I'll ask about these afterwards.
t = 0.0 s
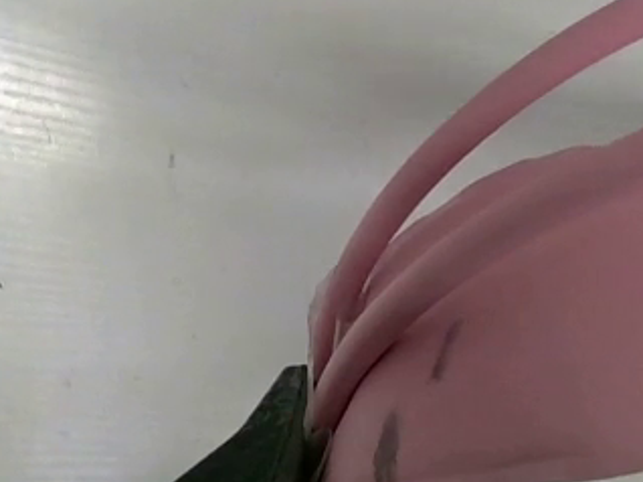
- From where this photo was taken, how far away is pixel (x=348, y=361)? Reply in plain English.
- Estimated at 4.1 inches.
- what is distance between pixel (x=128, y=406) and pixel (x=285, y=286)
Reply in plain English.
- 3.2 inches or so.
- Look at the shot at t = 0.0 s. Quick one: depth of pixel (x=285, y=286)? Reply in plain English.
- Its depth is about 13.1 inches.
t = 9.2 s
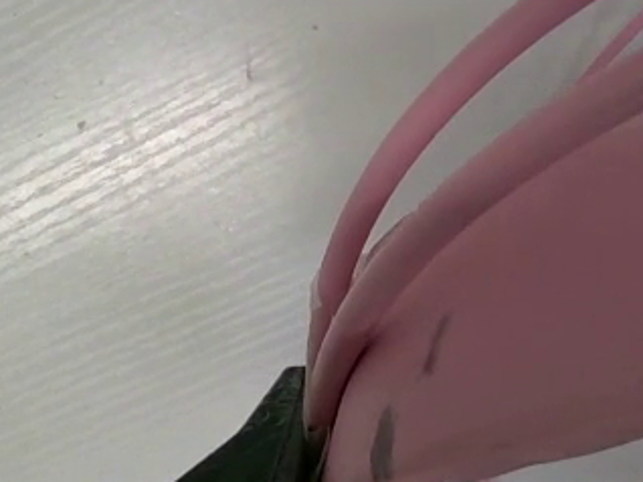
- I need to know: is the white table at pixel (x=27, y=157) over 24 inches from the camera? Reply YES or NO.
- NO
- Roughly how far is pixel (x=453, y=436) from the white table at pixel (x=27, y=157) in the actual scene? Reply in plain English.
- ~8.2 inches
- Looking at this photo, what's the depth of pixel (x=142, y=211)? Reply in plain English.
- That's 10.2 inches.
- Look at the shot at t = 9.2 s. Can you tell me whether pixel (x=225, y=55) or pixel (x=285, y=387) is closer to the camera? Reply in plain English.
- That's pixel (x=285, y=387).
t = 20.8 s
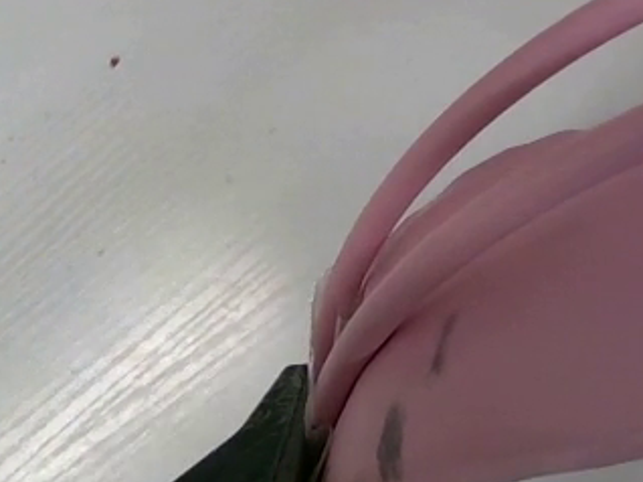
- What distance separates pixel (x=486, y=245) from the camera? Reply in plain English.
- I'd estimate 3.8 inches.
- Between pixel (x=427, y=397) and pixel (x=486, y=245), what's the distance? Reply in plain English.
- About 0.8 inches apart.
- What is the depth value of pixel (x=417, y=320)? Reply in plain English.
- About 3.9 inches.
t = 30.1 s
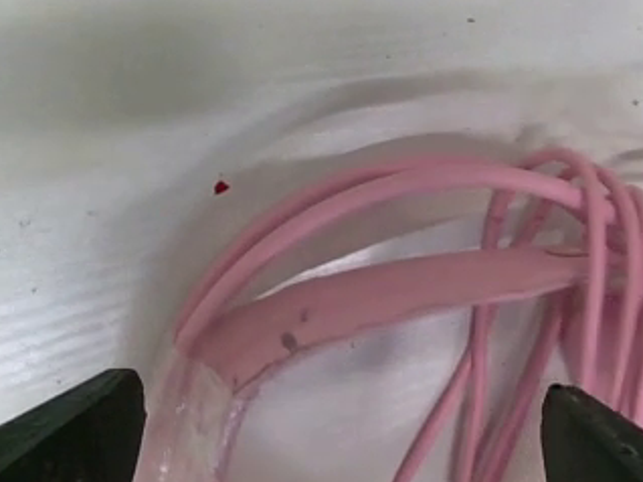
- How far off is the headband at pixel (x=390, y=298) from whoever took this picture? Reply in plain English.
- Somewhere near 7.0 inches.
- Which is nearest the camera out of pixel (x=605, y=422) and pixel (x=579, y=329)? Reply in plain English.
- Pixel (x=605, y=422), by the look of it.
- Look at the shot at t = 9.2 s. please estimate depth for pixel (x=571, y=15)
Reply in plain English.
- Roughly 9.7 inches.
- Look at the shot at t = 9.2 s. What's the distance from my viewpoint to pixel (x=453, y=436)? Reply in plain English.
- Somewhere near 3.4 inches.
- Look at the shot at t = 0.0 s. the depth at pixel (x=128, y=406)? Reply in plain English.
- About 12.8 inches.
